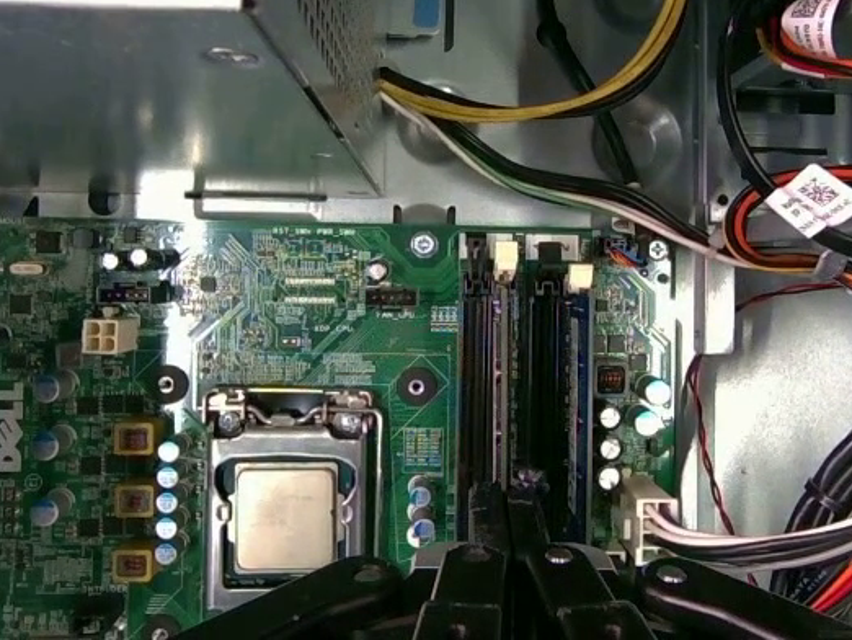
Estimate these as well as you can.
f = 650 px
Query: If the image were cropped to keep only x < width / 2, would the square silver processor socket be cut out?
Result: No.
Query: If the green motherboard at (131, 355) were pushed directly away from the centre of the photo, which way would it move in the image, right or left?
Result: Left.
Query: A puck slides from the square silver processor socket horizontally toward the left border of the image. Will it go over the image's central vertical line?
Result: No.
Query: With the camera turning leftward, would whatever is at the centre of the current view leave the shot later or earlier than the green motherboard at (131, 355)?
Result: Earlier.
